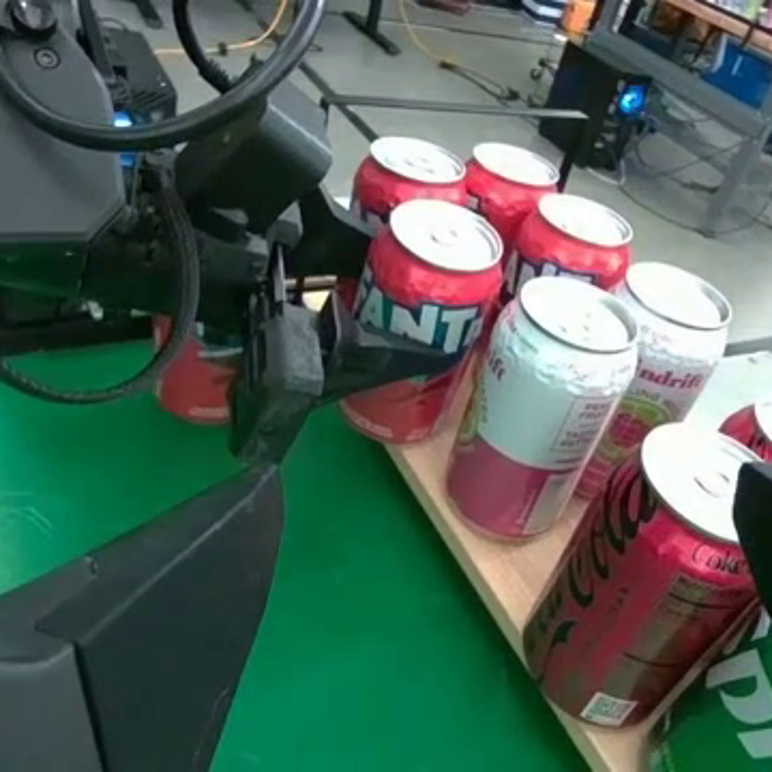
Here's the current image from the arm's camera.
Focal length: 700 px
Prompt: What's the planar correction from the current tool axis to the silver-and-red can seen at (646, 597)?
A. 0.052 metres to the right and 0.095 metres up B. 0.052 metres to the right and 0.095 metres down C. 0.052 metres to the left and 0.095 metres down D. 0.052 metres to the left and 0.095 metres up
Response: B.

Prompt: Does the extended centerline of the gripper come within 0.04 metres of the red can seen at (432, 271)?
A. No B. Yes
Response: B.

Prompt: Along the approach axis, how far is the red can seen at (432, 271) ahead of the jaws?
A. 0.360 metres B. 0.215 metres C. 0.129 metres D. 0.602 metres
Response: B.

